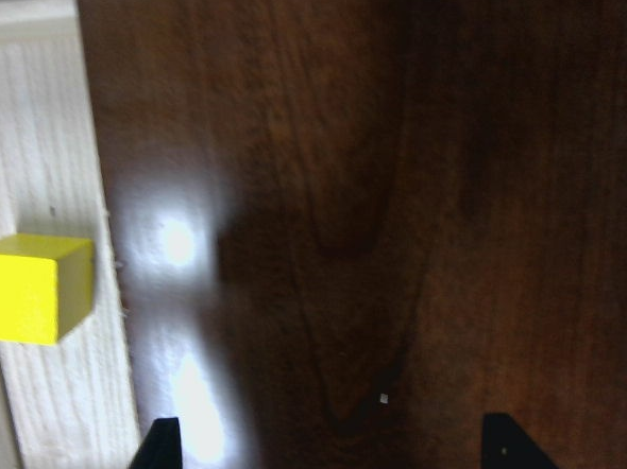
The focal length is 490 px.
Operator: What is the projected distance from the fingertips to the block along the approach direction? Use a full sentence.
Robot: The fingertips would come level with the block after a forward move of 107 millimeters.
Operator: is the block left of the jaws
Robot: yes
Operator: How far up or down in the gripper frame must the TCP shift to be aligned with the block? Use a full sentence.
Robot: In the gripper frame, the vertical correction needed to align with the block is 29 millimeters up.
